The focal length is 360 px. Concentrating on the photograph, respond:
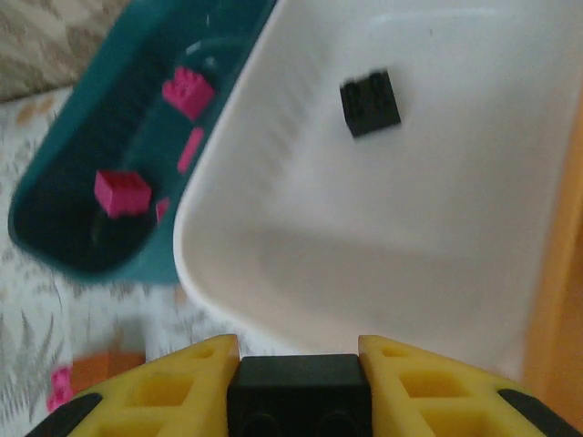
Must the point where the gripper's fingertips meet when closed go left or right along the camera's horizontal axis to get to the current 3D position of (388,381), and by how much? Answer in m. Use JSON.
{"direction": "right", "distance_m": 0.016}

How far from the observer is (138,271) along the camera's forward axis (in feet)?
0.638

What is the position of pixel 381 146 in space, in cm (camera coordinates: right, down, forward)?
(5.5, -4.6, 22.5)

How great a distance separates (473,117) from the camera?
0.207m

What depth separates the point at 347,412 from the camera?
6.8cm

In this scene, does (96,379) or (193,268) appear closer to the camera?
(193,268)

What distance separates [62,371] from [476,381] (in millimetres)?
269

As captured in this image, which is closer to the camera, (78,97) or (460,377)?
(460,377)

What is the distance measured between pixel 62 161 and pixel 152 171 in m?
0.068

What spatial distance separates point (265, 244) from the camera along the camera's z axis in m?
0.231

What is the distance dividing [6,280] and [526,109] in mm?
448

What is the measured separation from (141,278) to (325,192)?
0.122 m

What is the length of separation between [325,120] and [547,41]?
0.134 meters

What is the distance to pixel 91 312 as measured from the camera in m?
0.279

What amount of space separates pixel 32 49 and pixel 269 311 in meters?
0.428

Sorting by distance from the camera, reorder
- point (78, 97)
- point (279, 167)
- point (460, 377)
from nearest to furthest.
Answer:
point (460, 377) → point (279, 167) → point (78, 97)

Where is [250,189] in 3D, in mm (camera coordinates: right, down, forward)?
(-27, -18, 222)

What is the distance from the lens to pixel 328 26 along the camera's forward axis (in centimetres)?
24.6

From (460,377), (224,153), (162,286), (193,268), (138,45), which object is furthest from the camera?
(138,45)

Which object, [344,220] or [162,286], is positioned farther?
[162,286]

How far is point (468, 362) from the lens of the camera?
0.167 metres

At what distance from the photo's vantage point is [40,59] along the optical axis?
0.416m

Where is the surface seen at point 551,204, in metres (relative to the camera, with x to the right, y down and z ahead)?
(0.126, -0.007, 0.172)

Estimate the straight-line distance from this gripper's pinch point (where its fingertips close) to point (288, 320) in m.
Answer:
0.119

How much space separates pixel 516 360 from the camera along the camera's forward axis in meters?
0.160

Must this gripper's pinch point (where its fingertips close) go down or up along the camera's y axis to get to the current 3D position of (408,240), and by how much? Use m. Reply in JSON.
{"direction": "up", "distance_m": 0.023}

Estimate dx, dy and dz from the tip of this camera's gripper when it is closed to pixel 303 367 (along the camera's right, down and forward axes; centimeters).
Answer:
(0.1, -0.4, -1.7)
